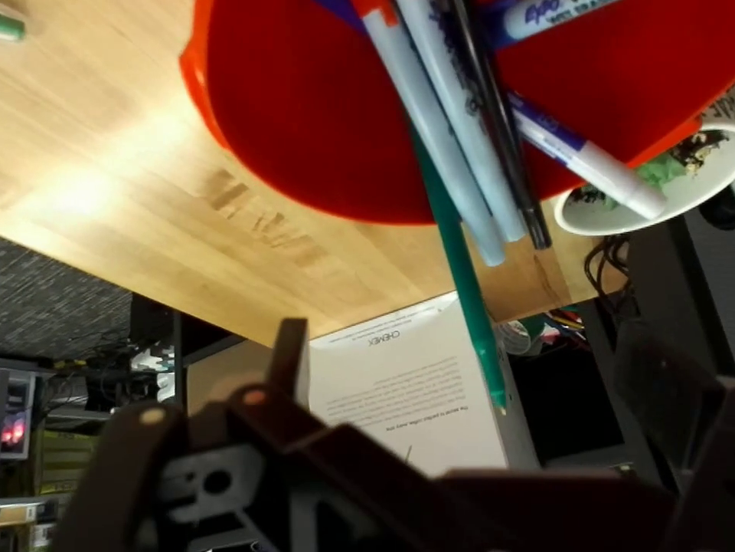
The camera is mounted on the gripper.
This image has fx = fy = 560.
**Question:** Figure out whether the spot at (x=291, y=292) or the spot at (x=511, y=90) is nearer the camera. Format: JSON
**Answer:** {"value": "spot at (x=511, y=90)"}

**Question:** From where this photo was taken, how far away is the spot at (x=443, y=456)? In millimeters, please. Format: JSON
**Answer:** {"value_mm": 419}

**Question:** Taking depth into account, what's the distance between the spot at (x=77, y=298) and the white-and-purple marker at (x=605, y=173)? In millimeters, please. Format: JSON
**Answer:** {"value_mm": 2763}

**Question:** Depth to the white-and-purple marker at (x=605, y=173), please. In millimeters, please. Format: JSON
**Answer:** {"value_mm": 169}

